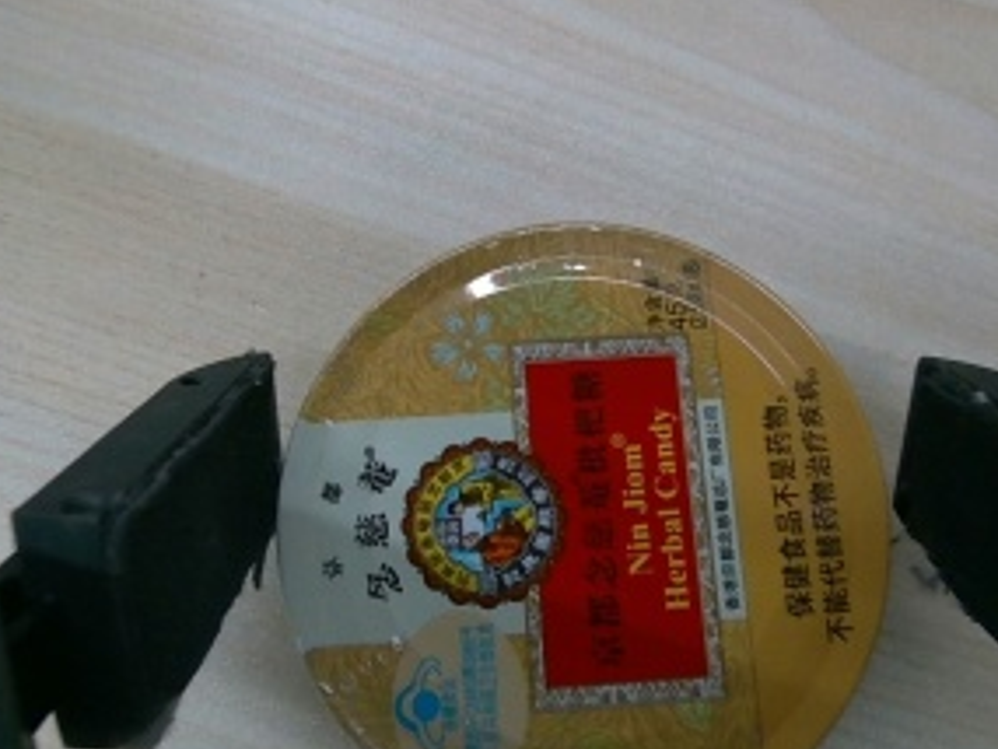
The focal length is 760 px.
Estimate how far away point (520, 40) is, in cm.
12.6
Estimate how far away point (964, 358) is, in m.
0.12
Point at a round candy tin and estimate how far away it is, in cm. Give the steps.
Position in the image: (586, 498)
Edges: (281, 495), (884, 495)
Apparent span = 884 - 281 = 603 px
Real span ≈ 6.9 cm
Depth = focal length × real span / apparent span = 760 × 6.9 / 603 = 8.7 cm
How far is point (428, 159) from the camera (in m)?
0.12
